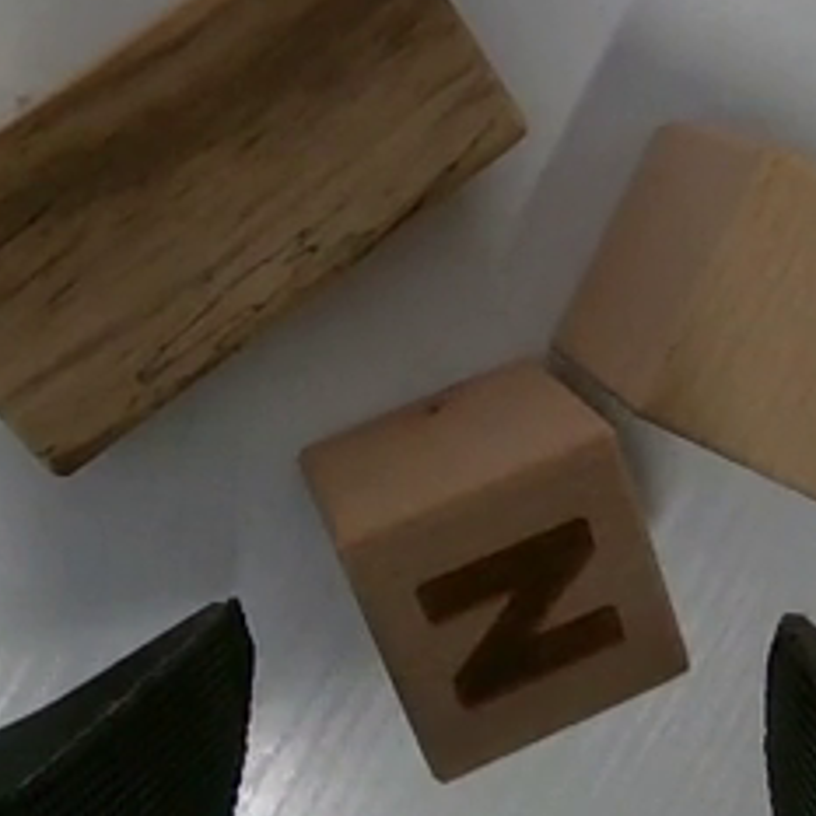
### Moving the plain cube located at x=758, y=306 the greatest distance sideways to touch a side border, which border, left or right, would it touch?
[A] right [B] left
[B] left

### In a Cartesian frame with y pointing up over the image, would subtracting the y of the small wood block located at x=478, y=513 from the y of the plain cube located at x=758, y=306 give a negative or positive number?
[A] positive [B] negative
[A] positive

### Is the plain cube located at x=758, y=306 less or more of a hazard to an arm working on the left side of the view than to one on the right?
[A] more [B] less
[B] less

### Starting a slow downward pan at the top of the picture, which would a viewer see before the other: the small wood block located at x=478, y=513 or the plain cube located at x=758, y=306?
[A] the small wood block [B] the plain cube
[B] the plain cube

